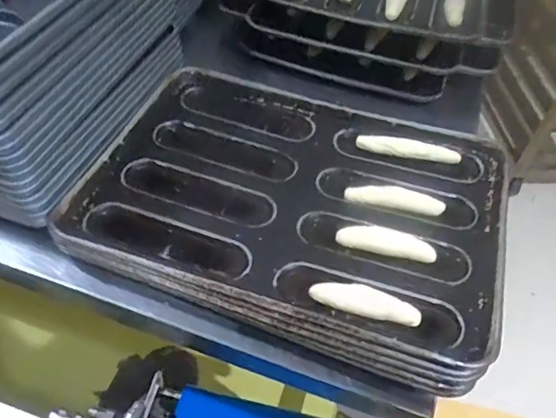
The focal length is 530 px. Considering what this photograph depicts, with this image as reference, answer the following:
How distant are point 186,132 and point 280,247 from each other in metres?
0.261

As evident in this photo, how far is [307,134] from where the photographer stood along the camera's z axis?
32.13 inches

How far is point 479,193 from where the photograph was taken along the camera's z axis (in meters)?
0.735

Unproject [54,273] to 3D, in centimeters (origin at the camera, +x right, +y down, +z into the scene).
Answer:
(-28.2, 8.1, 66.9)

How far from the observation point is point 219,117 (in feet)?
2.762

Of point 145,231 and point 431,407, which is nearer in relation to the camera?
point 431,407

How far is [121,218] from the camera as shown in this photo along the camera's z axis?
67.6cm

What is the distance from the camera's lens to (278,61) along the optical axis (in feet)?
3.285

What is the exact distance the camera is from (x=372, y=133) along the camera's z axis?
2.653ft

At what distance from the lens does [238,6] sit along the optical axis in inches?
40.80

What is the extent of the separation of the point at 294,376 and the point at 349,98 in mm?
567

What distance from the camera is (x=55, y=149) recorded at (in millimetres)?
683

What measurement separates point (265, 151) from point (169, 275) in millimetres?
270

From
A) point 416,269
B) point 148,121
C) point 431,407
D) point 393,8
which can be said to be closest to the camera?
point 431,407

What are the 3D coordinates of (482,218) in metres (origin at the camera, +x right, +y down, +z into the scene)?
(0.271, 0.013, 0.704)

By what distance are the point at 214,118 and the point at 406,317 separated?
43.2cm

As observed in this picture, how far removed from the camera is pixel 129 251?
2.037 ft

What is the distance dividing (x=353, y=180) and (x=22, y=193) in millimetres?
431

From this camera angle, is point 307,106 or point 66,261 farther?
point 307,106

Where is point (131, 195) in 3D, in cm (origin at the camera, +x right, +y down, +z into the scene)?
(-19.3, -1.8, 69.7)

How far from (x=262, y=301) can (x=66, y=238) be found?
0.804ft

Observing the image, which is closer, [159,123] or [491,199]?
[491,199]

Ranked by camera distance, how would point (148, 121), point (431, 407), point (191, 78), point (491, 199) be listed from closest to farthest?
point (431, 407), point (491, 199), point (148, 121), point (191, 78)
